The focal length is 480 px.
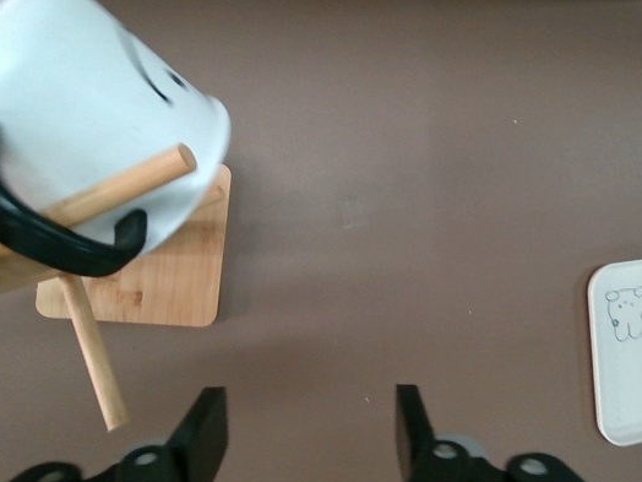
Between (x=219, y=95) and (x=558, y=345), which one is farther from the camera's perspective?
(x=558, y=345)

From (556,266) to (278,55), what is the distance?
0.390 m

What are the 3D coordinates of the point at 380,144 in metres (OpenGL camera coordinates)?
(0.063, 0.103, -0.499)

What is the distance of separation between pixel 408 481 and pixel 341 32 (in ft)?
1.549

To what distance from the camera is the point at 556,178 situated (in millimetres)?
536

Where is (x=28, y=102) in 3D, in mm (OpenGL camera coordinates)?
(-94, 45, -155)

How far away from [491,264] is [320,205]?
205 mm

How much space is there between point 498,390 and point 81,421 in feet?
1.418

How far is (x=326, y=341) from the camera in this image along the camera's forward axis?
496 millimetres

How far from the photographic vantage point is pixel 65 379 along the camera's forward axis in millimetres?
455

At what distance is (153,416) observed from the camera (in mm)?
469

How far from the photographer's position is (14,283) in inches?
7.66

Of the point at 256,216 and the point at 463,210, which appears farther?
the point at 463,210

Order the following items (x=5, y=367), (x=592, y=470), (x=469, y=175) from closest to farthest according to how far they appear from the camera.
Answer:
(x=5, y=367)
(x=469, y=175)
(x=592, y=470)

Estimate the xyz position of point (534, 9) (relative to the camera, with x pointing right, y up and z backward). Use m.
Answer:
(0.246, 0.267, -0.526)

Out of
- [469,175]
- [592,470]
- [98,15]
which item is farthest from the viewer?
[592,470]

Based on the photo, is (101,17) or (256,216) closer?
(101,17)

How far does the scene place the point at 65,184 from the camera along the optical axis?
0.537ft

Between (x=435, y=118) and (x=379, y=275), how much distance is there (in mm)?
181

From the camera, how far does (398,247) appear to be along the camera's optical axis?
0.506 meters

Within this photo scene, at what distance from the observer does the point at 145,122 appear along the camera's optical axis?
0.577 feet

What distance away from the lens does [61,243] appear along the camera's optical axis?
0.150 m

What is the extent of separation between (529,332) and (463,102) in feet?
0.894
